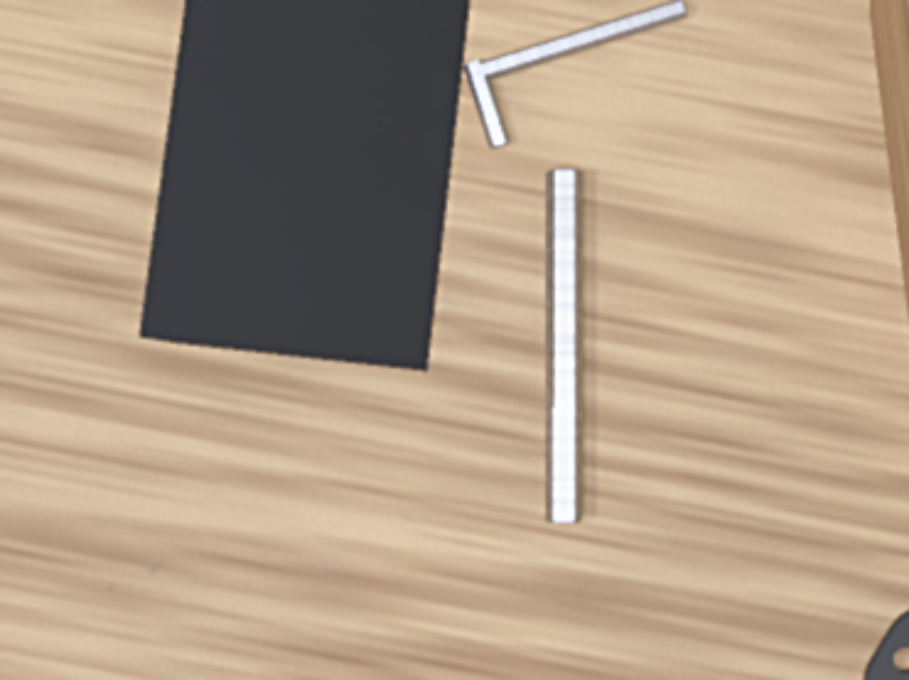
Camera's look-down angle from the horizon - 86°
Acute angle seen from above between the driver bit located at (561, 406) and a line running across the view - 90°
